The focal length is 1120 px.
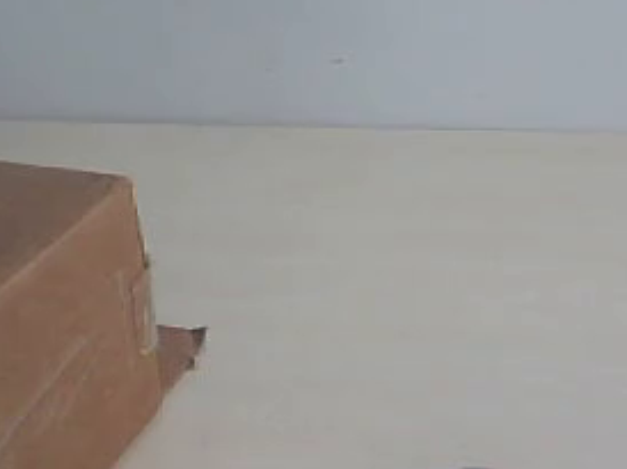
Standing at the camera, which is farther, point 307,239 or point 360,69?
point 360,69

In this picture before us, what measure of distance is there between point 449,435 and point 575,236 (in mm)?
172

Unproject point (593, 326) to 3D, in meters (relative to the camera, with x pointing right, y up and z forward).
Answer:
(0.125, -0.041, 0.494)

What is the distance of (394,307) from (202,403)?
4.11 inches

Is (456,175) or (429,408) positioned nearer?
(429,408)

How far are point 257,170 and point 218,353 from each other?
0.19m

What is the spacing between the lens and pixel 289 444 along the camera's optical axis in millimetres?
437

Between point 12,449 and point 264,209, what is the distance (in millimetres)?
274

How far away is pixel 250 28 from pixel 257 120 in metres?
0.06

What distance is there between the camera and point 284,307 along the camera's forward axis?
52.6 cm

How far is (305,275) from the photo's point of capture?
1.804 ft

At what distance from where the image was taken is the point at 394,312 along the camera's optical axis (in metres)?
0.52

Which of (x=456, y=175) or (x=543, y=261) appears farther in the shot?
(x=456, y=175)

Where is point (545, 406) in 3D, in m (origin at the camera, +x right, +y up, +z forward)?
(0.093, -0.069, 0.445)

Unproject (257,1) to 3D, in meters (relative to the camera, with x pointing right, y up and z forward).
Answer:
(-0.033, 0.140, 0.685)

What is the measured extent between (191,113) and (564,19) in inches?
9.55

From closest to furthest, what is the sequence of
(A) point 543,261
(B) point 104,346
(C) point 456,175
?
(B) point 104,346 < (A) point 543,261 < (C) point 456,175

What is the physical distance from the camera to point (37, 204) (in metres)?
0.40

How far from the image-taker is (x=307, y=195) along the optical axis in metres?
0.63

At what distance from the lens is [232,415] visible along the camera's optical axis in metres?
0.46

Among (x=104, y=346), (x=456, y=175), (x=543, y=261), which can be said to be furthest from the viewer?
(x=456, y=175)

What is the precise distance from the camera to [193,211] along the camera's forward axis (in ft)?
2.04

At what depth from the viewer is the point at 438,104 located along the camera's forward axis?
0.69 metres
